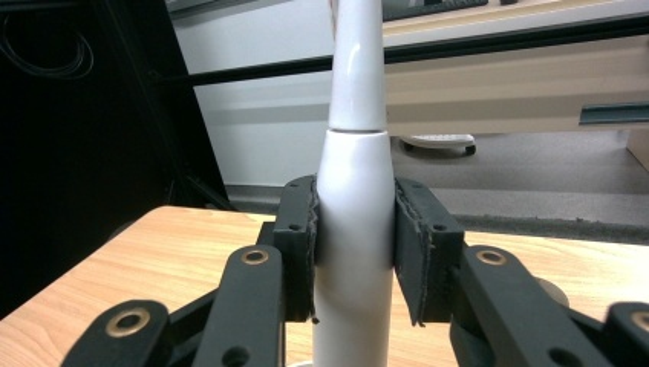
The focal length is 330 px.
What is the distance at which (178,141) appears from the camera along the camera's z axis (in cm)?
141.8

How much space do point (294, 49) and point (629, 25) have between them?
1.01m

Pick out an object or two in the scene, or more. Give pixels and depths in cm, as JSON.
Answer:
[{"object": "slim white plastic electric toothbrush", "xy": [352, 222], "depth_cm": 9.0}]

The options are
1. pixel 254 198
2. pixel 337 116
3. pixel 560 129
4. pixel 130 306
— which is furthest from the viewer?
pixel 254 198

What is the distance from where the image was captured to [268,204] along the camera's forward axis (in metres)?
1.65

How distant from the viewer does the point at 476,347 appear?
0.214ft

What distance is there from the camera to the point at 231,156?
1715mm

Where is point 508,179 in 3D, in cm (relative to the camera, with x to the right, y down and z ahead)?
(82.4, -1.5, 147.5)

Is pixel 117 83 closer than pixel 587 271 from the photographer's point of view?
No

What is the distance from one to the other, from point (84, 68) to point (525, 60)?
1.51 meters

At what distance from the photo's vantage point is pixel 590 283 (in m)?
0.29

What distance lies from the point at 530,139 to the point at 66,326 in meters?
2.00

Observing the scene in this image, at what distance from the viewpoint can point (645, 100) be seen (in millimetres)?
1011

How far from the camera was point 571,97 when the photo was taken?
3.504 feet

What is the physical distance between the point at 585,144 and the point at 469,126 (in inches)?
33.30

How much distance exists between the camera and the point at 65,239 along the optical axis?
1181 mm

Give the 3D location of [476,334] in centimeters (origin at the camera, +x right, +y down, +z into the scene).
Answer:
(3.1, 3.1, 6.7)

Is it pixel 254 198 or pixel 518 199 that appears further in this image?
pixel 254 198
